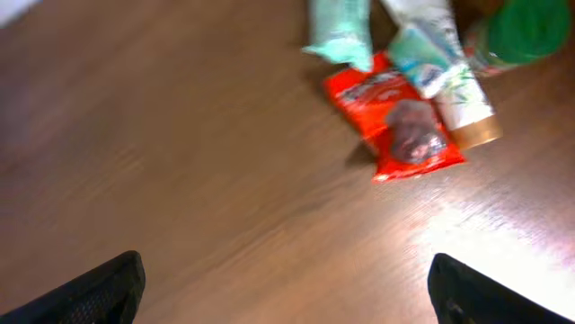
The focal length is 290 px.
Q1. How far sideways must you move the gripper to be aligned with the red snack pouch at 394,117 (cm)? Positive means left.
A1. -12.5

Q2. How much up or down, in end-effector terms, separates the jaws' aim from the green-lidded container at 531,26 (cm)? Positive means down.
A2. -7.3

Q3. How long is a straight line from the fingertips to the tan cap at 450,76 (cm)?
A3. 30.8

Q4. How far is it, along the gripper's heading, from the fingertips to the green-lidded container at 531,26 (cm)?
A4. 24.3

Q5. Operator check: the green-lidded container at 531,26 left or right of TCP?
A5. right

Q6. What's the sideways correction so the jaws line up with the pale green packet at 341,26 (cm)? Count left as positive.
A6. -6.2

Q7. I'd like to know the vertical offset, gripper frame, from my fingers' line to the pale green packet at 341,26. [cm] Use signs: + is down.
A7. -7.3

